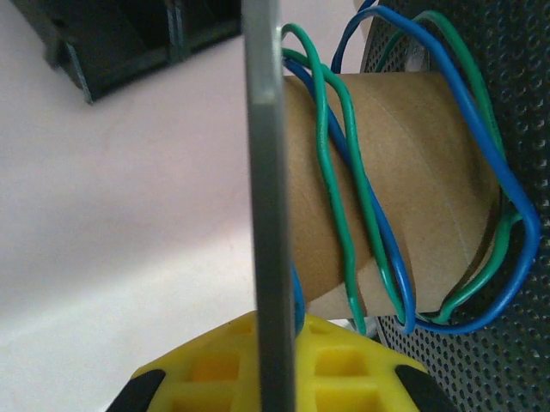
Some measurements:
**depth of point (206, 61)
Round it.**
18 in

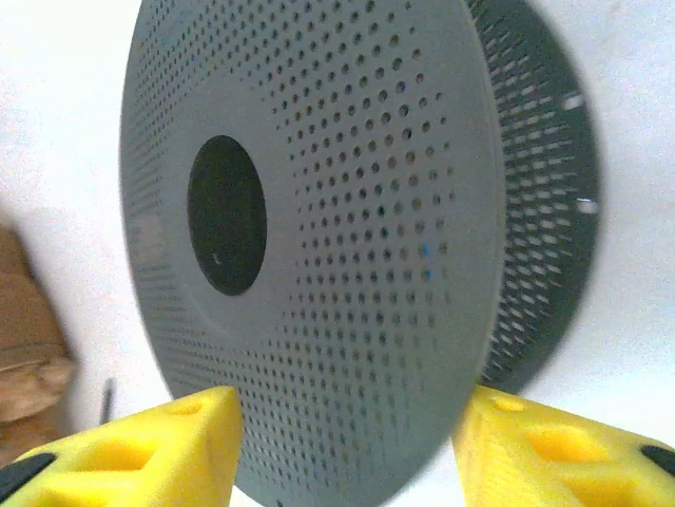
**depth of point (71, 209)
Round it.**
15 in

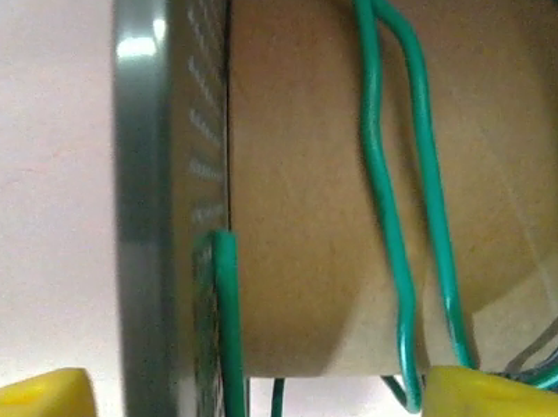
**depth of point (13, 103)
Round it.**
9 in

